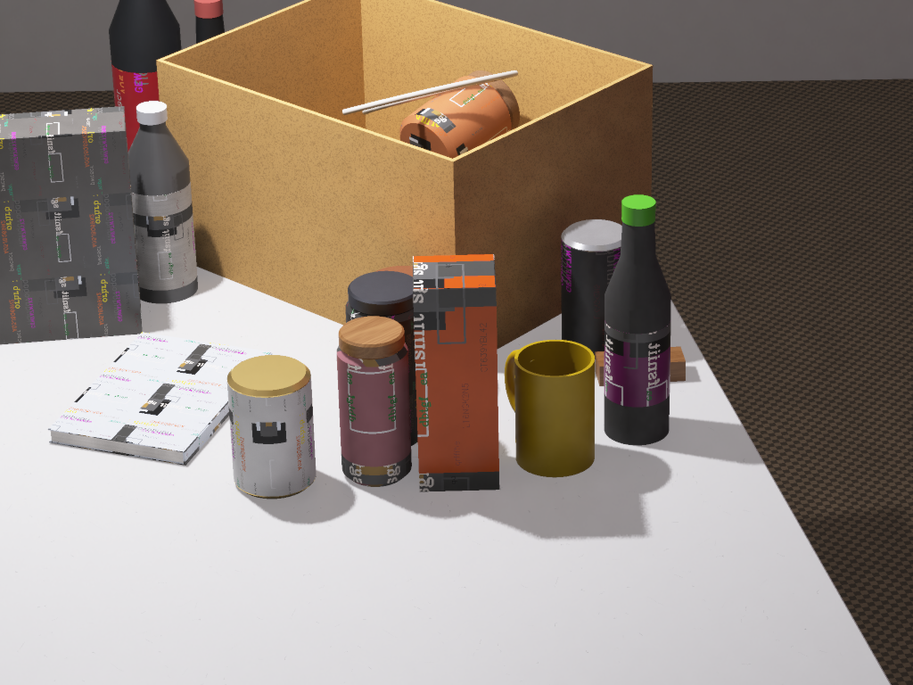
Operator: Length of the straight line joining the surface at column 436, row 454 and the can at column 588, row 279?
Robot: 1 ft
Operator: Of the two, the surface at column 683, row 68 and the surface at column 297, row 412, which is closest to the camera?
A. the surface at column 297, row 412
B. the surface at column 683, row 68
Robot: A
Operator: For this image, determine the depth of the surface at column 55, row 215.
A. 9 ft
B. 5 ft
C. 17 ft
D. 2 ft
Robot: A
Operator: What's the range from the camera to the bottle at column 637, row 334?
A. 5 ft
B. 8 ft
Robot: B
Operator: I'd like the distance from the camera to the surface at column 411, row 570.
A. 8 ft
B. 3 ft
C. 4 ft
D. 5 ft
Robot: A
